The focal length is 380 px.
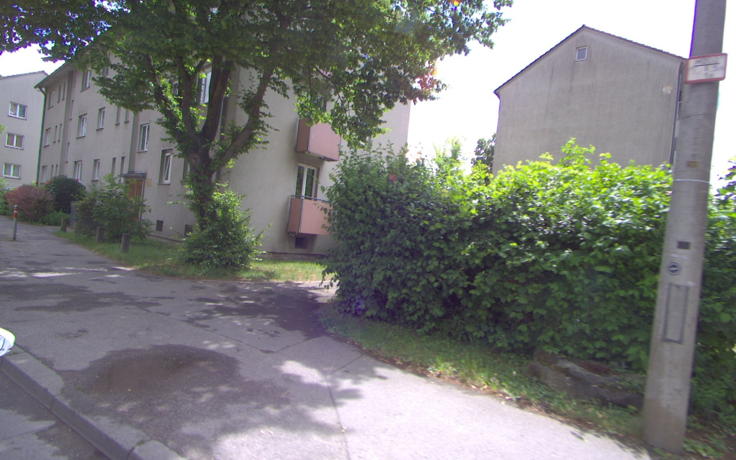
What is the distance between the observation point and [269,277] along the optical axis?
892 cm

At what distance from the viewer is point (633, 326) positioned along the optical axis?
4.00 meters

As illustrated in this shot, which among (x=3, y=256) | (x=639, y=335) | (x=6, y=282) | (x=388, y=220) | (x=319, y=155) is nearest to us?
(x=639, y=335)

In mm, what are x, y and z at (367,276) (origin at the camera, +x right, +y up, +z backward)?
(-31, -505, -5512)

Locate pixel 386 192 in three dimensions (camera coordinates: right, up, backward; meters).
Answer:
(0.25, 0.67, -5.44)

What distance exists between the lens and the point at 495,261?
5079 mm

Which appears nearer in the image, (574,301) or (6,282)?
(574,301)

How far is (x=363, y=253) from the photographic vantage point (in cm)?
569

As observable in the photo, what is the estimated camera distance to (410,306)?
17.7 feet

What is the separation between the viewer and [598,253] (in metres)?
4.03

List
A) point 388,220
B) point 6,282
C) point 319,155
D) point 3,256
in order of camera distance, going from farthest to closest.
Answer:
point 319,155
point 3,256
point 6,282
point 388,220

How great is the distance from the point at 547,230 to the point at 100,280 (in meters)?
7.31

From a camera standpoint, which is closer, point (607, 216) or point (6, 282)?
point (607, 216)

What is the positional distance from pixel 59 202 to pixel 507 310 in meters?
21.4

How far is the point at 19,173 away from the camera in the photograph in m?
34.4

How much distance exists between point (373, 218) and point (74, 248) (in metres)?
9.19

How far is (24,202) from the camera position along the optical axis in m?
16.2

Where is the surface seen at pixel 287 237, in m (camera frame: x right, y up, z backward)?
(-2.87, 0.10, -13.26)

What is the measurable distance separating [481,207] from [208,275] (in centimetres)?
563

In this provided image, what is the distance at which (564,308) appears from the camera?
436 cm

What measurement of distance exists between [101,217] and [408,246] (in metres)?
10.5

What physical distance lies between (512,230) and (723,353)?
7.74ft

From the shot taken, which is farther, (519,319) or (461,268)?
(461,268)
